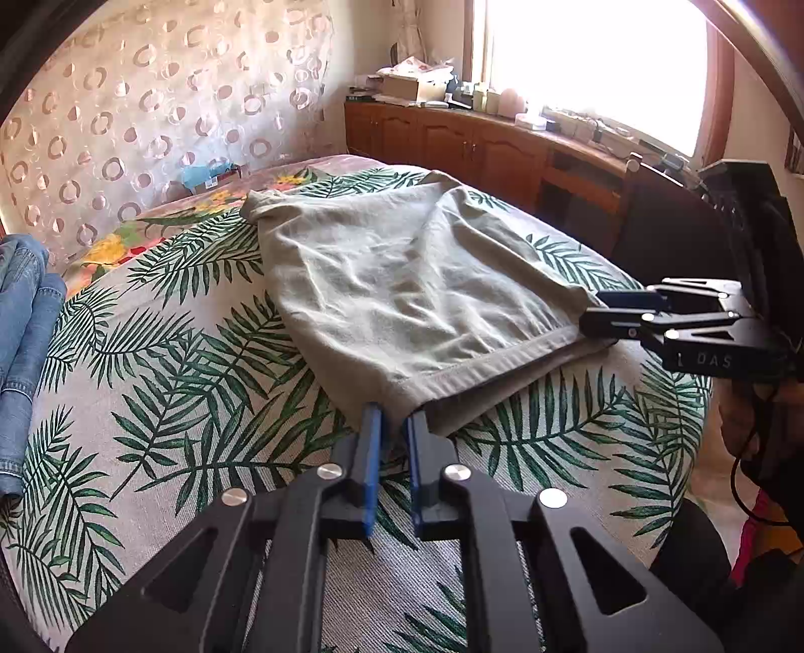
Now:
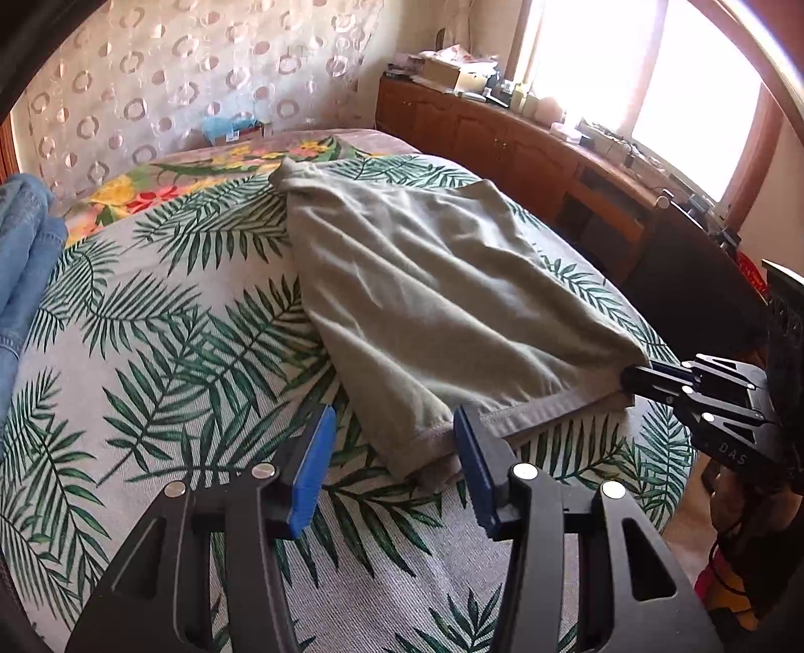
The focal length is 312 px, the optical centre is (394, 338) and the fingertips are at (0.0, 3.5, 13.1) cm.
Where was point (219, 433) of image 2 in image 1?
[218, 434]
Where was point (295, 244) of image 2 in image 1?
[267, 262]
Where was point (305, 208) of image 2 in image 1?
[274, 230]
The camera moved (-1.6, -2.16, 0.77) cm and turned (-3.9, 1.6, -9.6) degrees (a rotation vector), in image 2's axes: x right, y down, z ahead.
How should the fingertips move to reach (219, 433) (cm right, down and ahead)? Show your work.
Match in image 1: (218, 434)
Lens distortion: too large to triangulate
Depth ~ 12.5 cm
Right of the camera ~ -8.2 cm
Down from the camera ~ 4.5 cm
Offset = (right, down, depth) - fingertips = (-8.2, 4.5, 12.5) - (0.0, 3.5, 13.1) = (-8.2, 1.0, -0.6) cm
If I closed now, would that point be between the fingertips? no
